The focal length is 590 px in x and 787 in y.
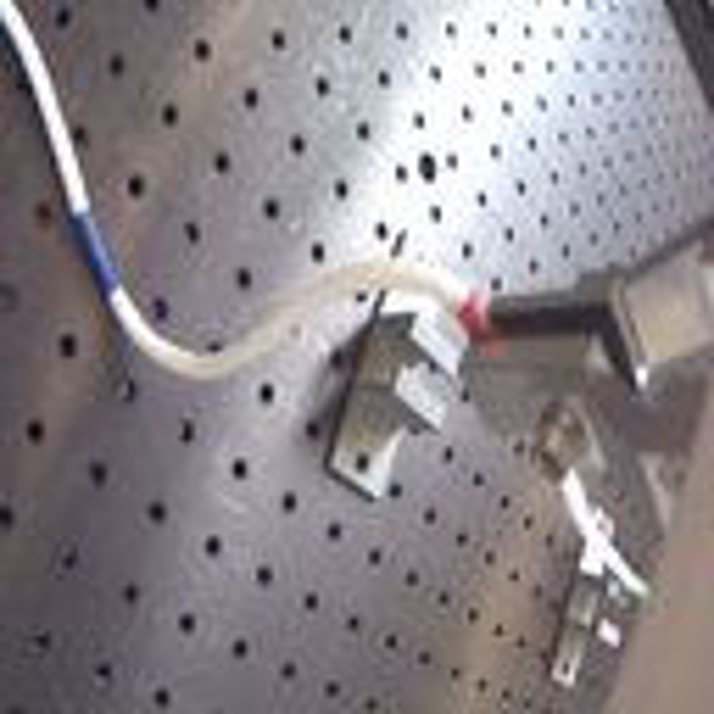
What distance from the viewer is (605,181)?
370 millimetres

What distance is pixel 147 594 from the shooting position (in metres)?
0.198

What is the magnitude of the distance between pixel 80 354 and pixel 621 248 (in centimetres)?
34.7

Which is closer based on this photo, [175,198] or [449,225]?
[175,198]

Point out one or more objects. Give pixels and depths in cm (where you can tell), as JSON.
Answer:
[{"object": "cable", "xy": [270, 331]}, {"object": "blue band", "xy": [103, 259]}, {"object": "bracket", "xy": [393, 398], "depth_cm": 23.6}]

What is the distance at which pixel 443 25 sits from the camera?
0.281 metres

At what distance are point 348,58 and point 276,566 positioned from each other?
0.545 feet

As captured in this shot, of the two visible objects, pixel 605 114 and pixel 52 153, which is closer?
pixel 52 153

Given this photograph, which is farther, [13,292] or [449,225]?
[449,225]

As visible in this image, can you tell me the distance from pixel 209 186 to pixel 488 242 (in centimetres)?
15.1

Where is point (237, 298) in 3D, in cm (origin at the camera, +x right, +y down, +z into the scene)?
(-4.7, -1.8, 21.8)

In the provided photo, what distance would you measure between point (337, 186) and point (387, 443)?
0.087m

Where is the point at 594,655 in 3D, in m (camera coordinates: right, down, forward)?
(0.164, 0.156, 0.373)

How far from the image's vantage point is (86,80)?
0.182m

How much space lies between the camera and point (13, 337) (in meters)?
0.170

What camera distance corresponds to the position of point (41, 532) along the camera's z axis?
0.176 m

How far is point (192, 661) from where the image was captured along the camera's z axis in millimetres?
207

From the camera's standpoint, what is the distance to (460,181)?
0.287 m
